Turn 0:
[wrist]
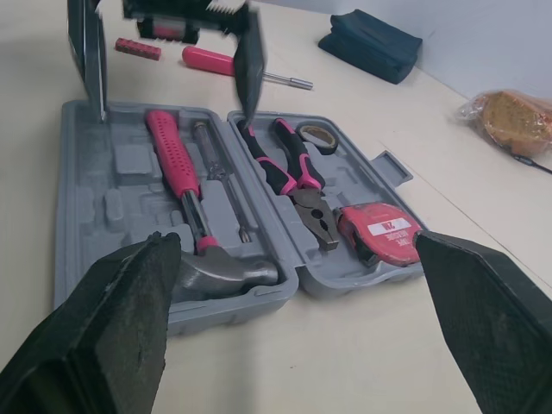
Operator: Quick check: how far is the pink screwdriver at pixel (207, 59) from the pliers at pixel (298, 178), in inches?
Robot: 8.8 inches
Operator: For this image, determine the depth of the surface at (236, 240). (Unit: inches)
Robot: 8.0 inches
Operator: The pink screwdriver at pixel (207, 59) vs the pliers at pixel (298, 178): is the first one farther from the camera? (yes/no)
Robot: Yes
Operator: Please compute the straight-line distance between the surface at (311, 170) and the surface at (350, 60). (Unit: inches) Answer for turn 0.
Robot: 16.6 inches
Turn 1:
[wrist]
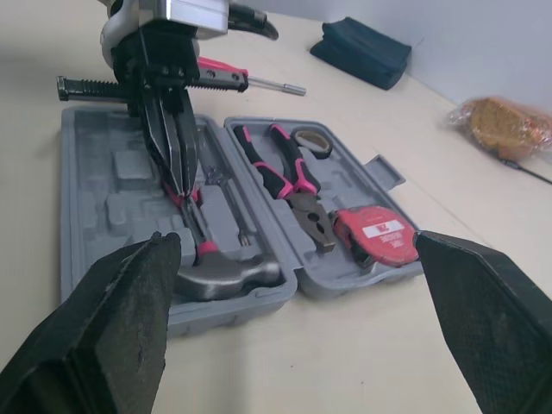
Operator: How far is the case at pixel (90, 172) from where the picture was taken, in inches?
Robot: 8.8 inches
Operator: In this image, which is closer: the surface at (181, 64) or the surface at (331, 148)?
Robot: The surface at (181, 64)
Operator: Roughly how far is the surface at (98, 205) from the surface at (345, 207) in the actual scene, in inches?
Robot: 6.8 inches
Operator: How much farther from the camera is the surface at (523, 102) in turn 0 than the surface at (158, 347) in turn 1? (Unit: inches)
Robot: 16.4 inches
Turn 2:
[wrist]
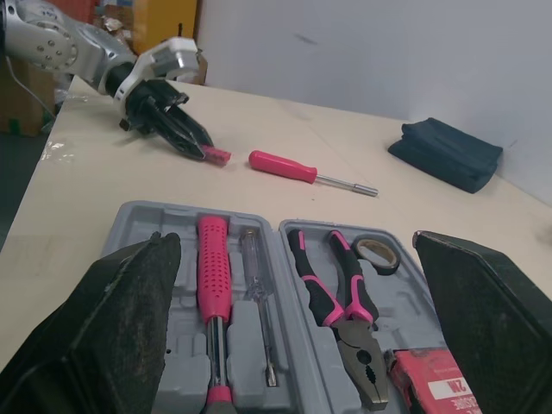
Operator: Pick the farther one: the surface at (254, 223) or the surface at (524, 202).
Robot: The surface at (524, 202)
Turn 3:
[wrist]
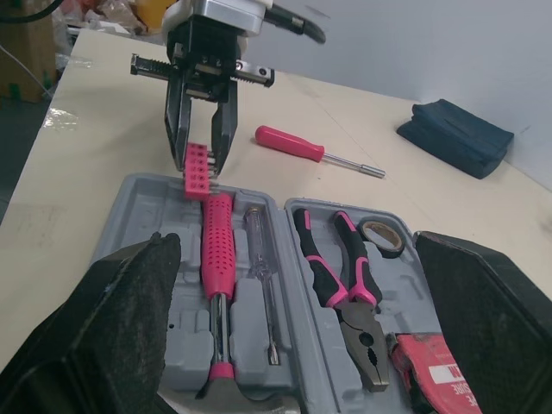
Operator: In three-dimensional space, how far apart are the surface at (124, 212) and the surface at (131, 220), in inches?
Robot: 0.4 inches
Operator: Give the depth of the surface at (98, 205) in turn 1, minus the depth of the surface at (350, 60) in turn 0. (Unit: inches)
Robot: -15.6 inches
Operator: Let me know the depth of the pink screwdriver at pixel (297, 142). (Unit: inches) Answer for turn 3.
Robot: 16.2 inches
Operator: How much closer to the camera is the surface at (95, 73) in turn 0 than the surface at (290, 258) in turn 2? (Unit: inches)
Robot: 3.0 inches
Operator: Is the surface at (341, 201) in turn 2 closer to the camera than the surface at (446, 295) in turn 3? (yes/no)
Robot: No
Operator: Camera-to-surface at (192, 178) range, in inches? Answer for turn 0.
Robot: 9.1 inches
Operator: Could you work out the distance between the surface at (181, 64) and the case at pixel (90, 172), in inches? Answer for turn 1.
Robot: 3.7 inches
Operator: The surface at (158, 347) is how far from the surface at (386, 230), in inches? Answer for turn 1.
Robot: 8.0 inches
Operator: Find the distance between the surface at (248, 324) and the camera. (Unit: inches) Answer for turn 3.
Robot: 7.4 inches
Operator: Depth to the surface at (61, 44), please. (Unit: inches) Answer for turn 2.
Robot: 14.0 inches
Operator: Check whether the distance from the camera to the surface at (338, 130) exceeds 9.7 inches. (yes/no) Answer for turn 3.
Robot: Yes
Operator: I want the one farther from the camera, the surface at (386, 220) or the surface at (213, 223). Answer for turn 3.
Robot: The surface at (386, 220)
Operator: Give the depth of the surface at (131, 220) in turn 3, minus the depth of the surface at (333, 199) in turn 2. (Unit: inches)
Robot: -7.0 inches
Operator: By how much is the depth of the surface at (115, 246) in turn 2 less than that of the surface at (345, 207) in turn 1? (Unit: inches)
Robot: 1.7 inches
